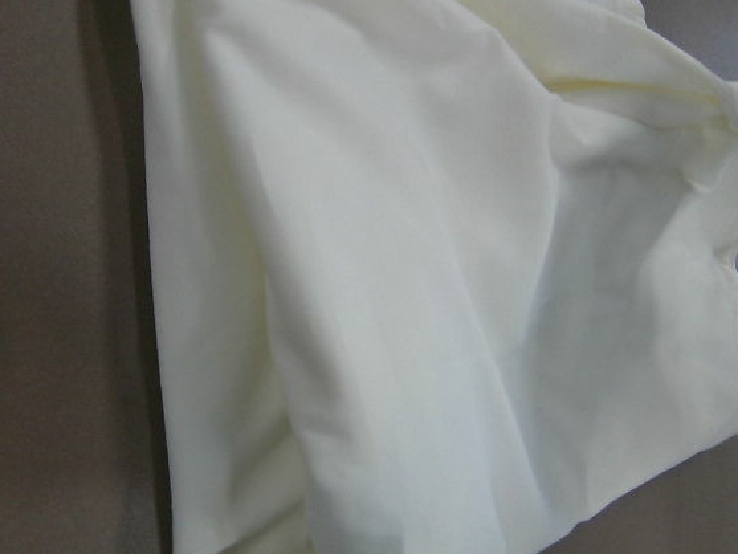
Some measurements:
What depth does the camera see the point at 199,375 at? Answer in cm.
17.5 centimetres

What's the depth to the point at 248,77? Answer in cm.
17.6 centimetres

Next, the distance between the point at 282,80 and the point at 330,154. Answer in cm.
2.6 centimetres

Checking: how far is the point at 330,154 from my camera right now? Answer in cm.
19.0 centimetres

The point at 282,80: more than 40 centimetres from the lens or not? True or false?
False

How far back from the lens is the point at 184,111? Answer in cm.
17.1 centimetres

